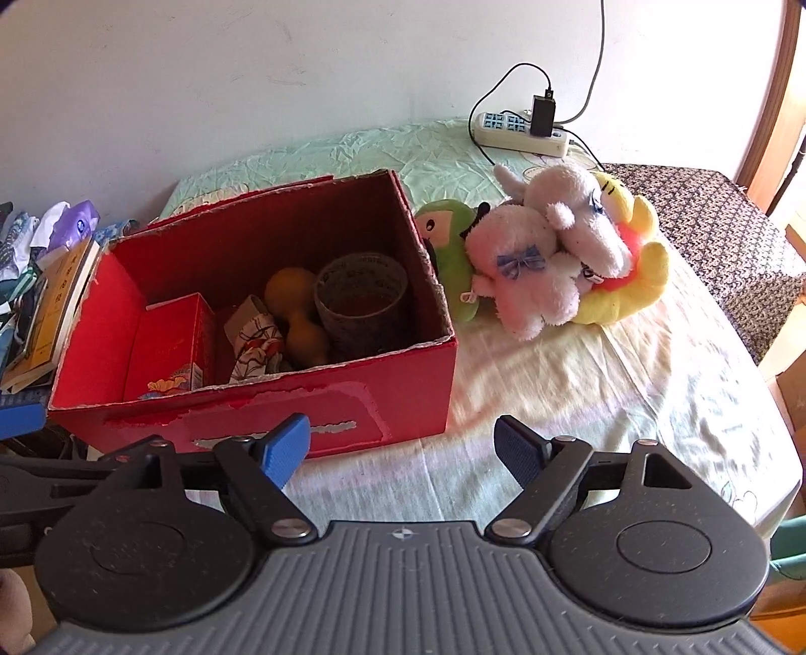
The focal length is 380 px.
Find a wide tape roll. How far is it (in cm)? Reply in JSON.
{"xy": [363, 292], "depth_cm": 34.9}
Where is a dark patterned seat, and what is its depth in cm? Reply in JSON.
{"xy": [715, 237], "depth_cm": 58.6}
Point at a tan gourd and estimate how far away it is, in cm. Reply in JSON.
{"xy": [297, 312], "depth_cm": 30.7}
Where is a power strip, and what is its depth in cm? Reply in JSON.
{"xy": [519, 130], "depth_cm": 51.6}
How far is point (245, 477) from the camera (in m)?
0.071
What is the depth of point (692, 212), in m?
0.630
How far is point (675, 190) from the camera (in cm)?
68.2
